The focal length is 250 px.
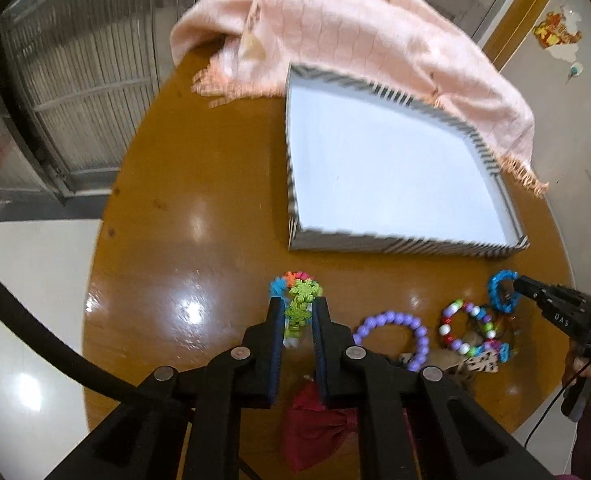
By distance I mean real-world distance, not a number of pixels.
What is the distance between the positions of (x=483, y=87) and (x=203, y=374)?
546 millimetres

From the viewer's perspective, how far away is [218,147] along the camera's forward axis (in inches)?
8.66

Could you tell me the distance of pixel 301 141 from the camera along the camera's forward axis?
0.776 ft

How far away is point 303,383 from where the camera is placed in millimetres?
154

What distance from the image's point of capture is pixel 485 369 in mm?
170

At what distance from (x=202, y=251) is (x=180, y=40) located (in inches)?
14.74

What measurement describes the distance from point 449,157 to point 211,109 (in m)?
0.326

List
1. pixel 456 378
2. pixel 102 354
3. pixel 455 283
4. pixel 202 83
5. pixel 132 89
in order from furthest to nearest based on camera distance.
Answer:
1. pixel 132 89
2. pixel 202 83
3. pixel 455 283
4. pixel 456 378
5. pixel 102 354

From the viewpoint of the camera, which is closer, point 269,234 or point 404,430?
point 404,430

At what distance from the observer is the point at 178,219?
18.3 cm

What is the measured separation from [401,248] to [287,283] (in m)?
0.112

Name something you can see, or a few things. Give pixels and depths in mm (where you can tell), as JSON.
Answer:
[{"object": "red cloth bow", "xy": [320, 427], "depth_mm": 128}, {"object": "white floor", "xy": [31, 293]}, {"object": "pink fringed scarf", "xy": [381, 37], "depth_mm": 262}, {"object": "purple bead bracelet", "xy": [393, 317]}, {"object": "multicoloured flower-bead bracelet", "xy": [299, 299]}]

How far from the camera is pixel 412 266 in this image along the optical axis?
21.1 cm

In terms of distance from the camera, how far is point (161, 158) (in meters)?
0.203

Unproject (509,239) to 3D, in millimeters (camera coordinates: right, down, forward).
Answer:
(307, 0, 261)

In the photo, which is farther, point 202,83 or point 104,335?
point 202,83

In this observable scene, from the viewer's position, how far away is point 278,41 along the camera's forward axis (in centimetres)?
28.3

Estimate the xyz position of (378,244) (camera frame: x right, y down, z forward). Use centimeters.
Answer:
(6.3, 0.4, 18.4)
